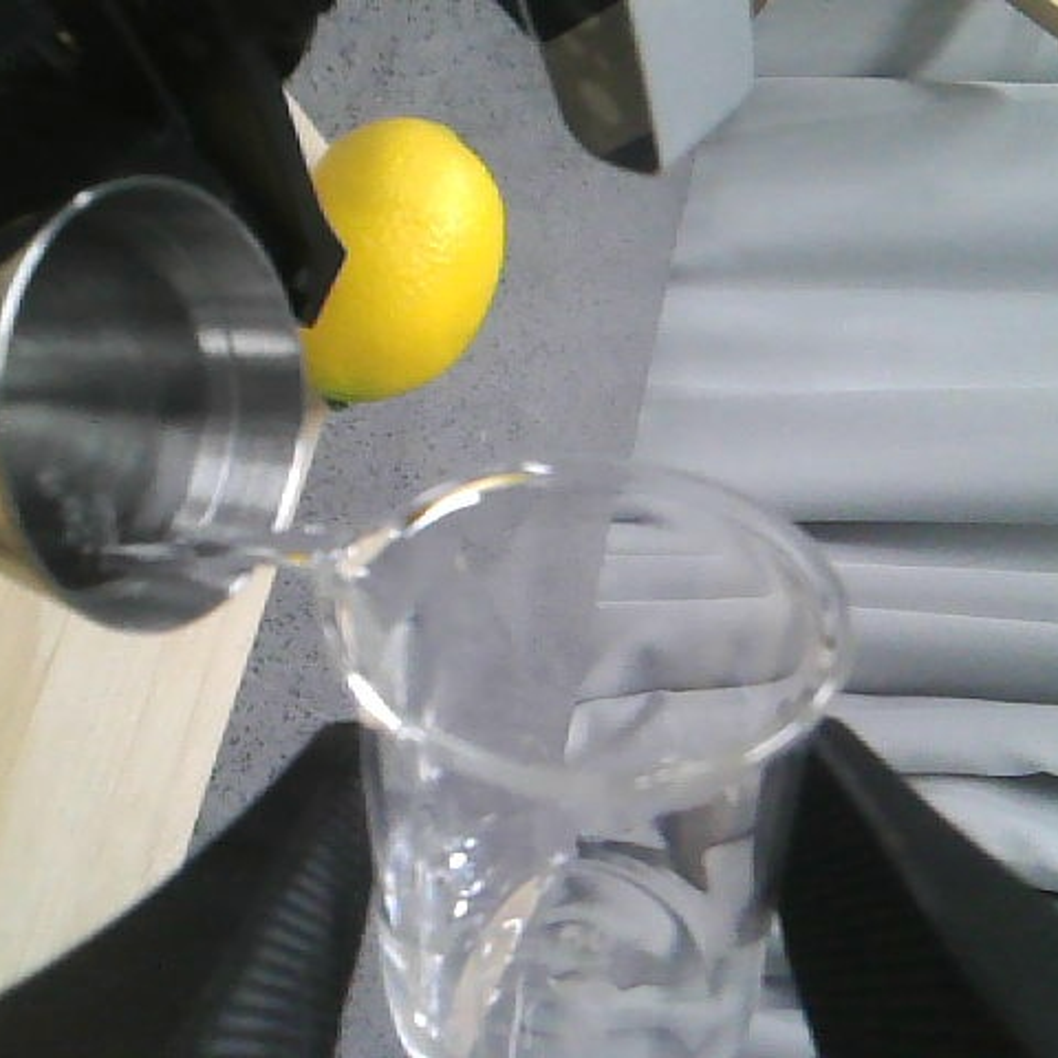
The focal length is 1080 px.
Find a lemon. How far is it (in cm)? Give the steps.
Position in the image: (413, 203)
Endpoints: (398, 394), (414, 117)
Apparent size = sqrt((414 - 398)^2 + (394 - 117)^2) = 277 px
True size ≈ 7.9 cm
Distance from the camera = focal length * true size / apparent size = 1080 * 7.9 / 277 = 30.8 cm
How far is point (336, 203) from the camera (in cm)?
29.7
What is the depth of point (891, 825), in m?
0.091
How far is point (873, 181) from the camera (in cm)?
75.0
